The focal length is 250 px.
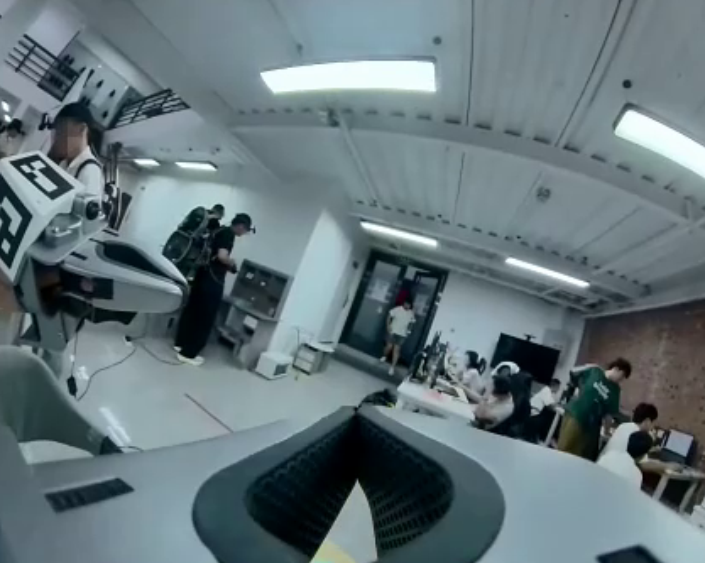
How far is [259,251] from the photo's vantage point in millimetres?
3661

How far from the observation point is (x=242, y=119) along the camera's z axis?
8.665 feet

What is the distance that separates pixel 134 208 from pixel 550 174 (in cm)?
773.4

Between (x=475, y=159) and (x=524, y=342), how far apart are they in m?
3.59

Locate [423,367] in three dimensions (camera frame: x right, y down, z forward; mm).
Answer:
(700, 859, 2416)

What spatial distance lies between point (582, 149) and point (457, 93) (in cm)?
105.4

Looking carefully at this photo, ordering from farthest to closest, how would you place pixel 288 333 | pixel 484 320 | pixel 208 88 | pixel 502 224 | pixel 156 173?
pixel 156 173 → pixel 484 320 → pixel 288 333 → pixel 502 224 → pixel 208 88

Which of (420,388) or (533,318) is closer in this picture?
(420,388)

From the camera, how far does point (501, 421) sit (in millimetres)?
2002

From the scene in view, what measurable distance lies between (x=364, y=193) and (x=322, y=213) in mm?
741

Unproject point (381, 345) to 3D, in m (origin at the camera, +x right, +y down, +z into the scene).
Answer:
(0.551, 1.246, 4.853)

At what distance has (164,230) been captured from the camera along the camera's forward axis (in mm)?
4455

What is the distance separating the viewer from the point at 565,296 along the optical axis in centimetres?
389.5

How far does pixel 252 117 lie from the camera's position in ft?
8.48

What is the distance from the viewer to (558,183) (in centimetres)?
186.1

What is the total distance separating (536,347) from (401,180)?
3830 millimetres

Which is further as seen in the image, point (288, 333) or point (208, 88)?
point (288, 333)

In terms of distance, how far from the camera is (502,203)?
8.535ft

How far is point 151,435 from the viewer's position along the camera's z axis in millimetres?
1281

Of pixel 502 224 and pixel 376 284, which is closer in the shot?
pixel 502 224

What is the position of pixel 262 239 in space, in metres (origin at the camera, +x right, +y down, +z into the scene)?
(-1.334, -0.627, 3.694)

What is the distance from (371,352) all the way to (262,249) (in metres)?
2.79

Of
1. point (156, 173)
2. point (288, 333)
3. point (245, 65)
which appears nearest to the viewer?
point (245, 65)
